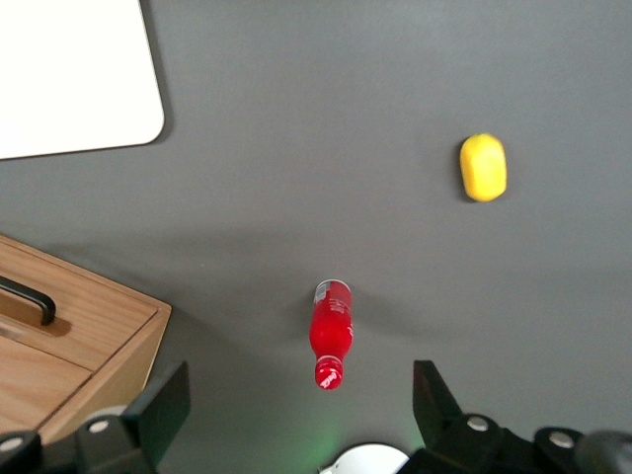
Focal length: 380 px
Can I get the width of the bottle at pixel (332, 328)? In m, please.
Approximately 0.049 metres.
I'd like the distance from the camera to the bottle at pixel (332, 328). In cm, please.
Depth: 42.3 centimetres.
